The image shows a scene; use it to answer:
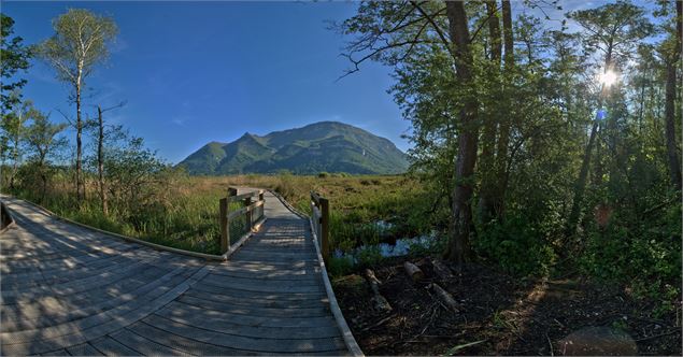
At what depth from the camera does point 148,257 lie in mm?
5680

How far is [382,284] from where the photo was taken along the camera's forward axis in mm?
5223

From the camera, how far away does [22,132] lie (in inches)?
698

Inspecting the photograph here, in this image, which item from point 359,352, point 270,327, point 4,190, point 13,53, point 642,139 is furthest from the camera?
point 4,190

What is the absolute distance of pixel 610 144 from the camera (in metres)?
5.58

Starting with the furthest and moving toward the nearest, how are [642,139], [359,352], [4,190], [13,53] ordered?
[4,190]
[13,53]
[642,139]
[359,352]

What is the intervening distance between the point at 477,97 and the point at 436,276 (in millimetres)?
2885

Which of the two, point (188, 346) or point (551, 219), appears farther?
point (551, 219)

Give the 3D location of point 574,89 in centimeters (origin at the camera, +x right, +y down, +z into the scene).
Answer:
(367, -140, 496)

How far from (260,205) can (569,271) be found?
8.09 meters

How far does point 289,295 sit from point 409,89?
4.11 meters

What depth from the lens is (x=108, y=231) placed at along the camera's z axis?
24.7 feet

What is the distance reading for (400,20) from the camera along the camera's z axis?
642 cm

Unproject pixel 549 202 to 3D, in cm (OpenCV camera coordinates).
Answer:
(320, 37, 486)

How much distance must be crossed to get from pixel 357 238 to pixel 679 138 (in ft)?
32.4

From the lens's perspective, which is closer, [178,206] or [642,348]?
[642,348]

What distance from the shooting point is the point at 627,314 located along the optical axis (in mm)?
3348

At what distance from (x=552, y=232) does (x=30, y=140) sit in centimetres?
2302

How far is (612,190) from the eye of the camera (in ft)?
17.0

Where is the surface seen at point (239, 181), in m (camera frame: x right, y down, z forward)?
(-9.29, 0.24, 28.67)

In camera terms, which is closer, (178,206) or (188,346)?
(188,346)

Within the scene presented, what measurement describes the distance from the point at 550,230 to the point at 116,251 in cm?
775

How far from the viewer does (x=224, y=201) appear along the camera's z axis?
6141mm
